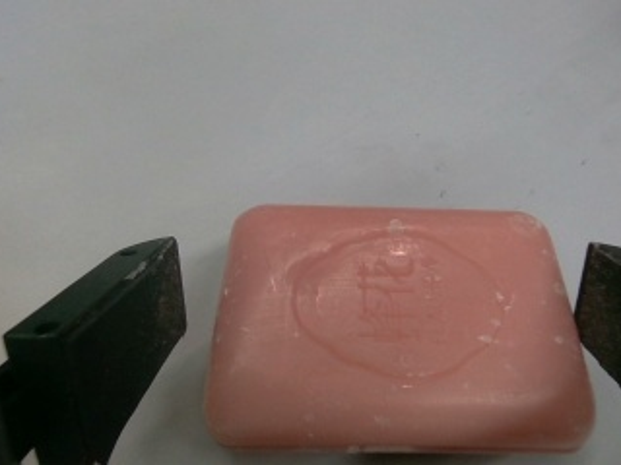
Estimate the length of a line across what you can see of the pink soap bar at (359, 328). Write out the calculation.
Physical size ≈ 7.4 cm
Endpoints: (215, 326), (576, 333)
Size in pixels = √((576 - 215)² + (333 - 326)²) = 361 px
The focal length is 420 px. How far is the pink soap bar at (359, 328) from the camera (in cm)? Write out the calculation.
Depth = focal length × physical size / size in pixels = 420 × 7.4 / 361 = 8.6 cm
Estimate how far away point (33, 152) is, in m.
0.138
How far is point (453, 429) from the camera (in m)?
0.079
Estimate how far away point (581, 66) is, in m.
0.170
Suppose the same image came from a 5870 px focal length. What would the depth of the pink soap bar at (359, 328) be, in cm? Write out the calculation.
Depth = focal length × physical size / size in pixels = 5870 × 7.4 / 361 = 120.3 cm
